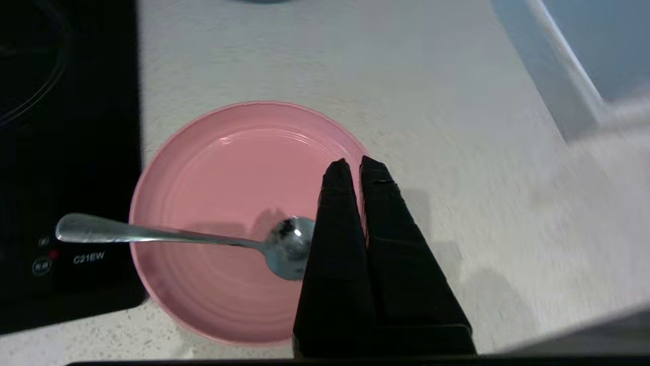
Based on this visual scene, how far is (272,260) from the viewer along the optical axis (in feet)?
0.88

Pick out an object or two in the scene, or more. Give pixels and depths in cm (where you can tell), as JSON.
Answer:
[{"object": "black induction hob", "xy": [66, 153]}, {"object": "metal spoon", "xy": [153, 234], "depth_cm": 25.3}, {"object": "pink plate", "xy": [228, 157]}]

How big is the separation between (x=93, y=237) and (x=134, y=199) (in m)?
0.04

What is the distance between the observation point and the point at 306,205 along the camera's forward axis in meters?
0.29

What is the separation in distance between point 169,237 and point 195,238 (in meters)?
0.02

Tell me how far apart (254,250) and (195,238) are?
0.05 m

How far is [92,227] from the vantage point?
0.832ft

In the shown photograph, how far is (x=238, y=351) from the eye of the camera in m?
0.25

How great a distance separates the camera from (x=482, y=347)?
267 millimetres

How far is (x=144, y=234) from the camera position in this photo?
251 mm

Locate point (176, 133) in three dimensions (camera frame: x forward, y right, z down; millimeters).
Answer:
(274, -122, -43)

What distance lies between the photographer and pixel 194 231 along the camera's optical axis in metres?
0.27

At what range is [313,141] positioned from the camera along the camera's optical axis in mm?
305

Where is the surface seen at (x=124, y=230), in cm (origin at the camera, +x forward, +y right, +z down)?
(25.2, -15.3, 3.4)
